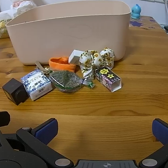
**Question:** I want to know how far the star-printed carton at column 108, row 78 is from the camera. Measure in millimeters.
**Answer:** It's about 260 mm away.

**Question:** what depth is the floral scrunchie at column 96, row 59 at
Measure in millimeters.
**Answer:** Close to 275 mm.

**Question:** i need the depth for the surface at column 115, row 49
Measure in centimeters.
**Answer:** The camera is 30.6 cm from the surface at column 115, row 49.

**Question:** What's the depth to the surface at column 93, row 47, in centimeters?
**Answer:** 30.1 cm, roughly.

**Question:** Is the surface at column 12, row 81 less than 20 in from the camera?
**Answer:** Yes

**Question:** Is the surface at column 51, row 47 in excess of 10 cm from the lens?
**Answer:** Yes

